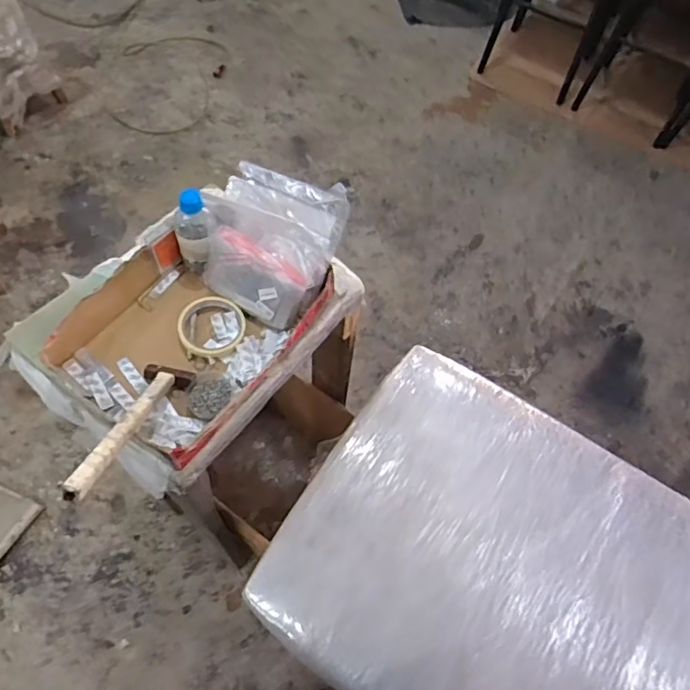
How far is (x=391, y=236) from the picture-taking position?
78.22 inches

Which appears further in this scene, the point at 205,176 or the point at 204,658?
the point at 205,176

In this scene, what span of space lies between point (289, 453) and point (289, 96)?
1822mm

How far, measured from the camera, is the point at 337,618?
2.394 feet

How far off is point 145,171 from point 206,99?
0.534m

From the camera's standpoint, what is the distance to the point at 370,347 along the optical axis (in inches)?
69.83

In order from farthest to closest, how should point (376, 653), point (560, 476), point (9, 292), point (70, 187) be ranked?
point (70, 187) → point (9, 292) → point (560, 476) → point (376, 653)

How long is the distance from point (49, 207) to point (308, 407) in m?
1.429

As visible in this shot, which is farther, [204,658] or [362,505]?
[204,658]

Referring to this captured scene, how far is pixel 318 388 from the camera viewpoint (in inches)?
46.10

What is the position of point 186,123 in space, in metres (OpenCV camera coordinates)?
(-0.686, -0.960, 2.318)

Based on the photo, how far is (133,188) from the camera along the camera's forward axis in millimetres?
2066

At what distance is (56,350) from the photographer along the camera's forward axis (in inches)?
26.88

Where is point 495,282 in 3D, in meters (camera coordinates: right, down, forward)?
(0.544, -0.225, 1.920)

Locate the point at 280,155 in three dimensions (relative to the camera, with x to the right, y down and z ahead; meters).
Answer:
(-0.267, -0.788, 2.218)

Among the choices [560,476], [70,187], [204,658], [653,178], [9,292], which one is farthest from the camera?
[653,178]

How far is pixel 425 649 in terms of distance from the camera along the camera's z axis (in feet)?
2.327

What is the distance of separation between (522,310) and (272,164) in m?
1.179

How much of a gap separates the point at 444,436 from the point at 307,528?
266mm

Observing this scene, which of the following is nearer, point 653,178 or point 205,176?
point 205,176

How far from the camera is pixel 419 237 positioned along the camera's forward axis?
2009 millimetres

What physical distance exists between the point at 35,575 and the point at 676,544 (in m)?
1.393

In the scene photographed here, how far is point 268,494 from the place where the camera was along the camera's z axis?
129.5cm
